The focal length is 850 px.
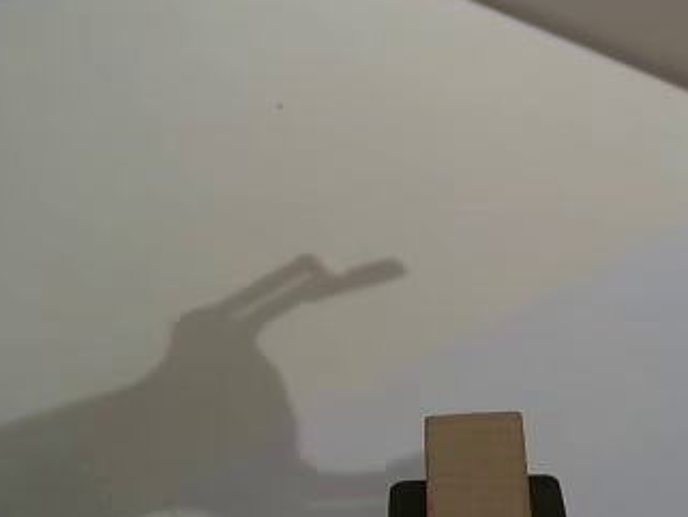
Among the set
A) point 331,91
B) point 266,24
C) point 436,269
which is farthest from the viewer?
point 266,24

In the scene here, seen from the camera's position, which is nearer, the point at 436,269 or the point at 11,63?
the point at 436,269

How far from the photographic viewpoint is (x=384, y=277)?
0.325 metres

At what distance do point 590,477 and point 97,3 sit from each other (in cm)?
36.1

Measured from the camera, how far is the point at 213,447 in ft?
0.935

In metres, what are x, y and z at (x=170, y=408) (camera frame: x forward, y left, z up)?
(0.297, 0.059, -0.052)

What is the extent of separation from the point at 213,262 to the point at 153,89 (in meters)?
0.121

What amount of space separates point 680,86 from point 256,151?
0.224 meters

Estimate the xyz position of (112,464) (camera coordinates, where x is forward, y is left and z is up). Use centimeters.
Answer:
(28.6, 7.5, -6.8)

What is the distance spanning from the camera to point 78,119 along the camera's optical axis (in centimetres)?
40.6

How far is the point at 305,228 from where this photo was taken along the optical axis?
0.348 m

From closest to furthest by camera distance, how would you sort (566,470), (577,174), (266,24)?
(566,470)
(577,174)
(266,24)

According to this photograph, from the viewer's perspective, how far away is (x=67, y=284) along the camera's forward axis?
0.340 m

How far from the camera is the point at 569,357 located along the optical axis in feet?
0.955

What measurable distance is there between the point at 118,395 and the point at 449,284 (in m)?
0.125

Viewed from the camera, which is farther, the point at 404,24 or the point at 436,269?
the point at 404,24

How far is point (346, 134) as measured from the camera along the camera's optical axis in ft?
1.270

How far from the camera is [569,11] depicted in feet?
1.520

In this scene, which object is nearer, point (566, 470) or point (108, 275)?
point (566, 470)

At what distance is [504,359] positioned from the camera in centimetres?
29.3

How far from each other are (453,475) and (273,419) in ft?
0.492

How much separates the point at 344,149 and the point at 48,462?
0.176 m

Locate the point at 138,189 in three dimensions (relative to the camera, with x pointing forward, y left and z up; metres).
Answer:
(0.371, 0.085, 0.029)
